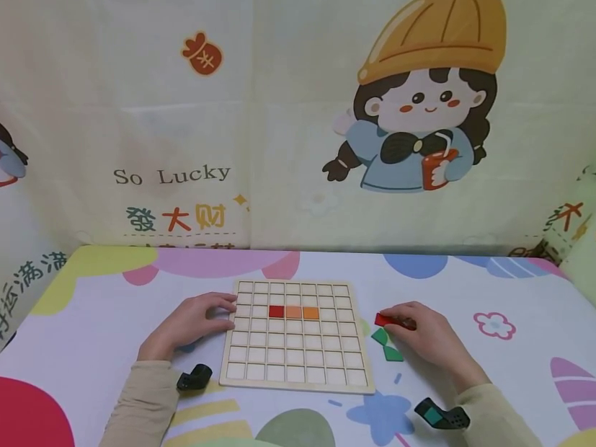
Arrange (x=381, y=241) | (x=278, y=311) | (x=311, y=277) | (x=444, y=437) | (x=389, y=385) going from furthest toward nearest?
1. (x=381, y=241)
2. (x=311, y=277)
3. (x=278, y=311)
4. (x=389, y=385)
5. (x=444, y=437)

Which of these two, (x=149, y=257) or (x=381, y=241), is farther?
(x=381, y=241)

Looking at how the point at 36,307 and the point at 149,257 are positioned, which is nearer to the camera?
the point at 36,307

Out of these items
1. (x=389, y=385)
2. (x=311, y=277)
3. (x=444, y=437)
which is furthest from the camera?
(x=311, y=277)

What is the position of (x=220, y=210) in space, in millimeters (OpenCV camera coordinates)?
(-157, -30, 663)

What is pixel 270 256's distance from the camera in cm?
69.6

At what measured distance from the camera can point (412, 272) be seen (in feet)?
2.211

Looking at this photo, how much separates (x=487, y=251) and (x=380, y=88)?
471 mm

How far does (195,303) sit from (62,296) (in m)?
0.283

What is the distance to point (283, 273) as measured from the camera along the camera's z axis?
0.650 m

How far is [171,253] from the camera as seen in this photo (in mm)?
679

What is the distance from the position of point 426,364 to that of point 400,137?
0.402 m

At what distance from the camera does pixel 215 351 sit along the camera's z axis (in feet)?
1.638

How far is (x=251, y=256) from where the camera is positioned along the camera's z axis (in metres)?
0.693

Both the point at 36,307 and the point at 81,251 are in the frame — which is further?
the point at 81,251

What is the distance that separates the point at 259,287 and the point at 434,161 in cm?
40.4

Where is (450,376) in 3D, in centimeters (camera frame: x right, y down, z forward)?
(20.3, 23.0, 47.0)

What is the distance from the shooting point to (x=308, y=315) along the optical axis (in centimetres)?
57.4

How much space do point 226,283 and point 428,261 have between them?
1.339 ft

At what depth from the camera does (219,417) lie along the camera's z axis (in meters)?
0.424

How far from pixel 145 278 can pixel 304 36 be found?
1.748 ft

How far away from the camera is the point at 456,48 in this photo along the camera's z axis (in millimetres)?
525

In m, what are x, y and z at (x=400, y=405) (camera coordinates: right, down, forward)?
(0.139, 0.278, 0.469)
